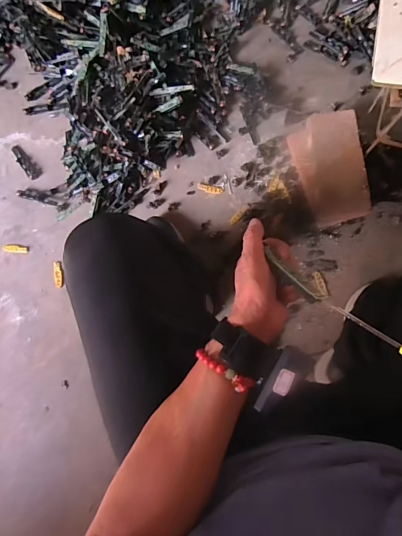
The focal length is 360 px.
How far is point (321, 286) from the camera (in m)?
0.810
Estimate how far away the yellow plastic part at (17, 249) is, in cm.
87.8
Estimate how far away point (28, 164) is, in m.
0.898
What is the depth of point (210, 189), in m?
0.861
